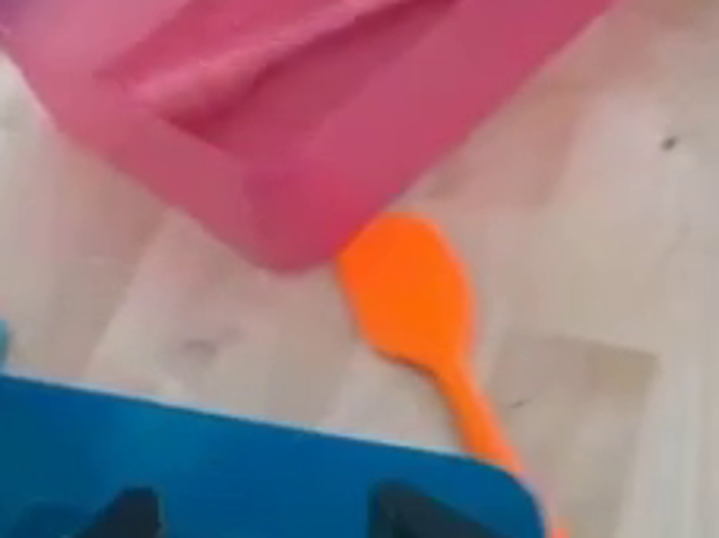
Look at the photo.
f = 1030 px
lens-to-pixel (717,229) distance: 14.8 inches
estimated depth of pixel (340,333): 14.6 inches
camera range to pixel (39,128): 18.3 inches
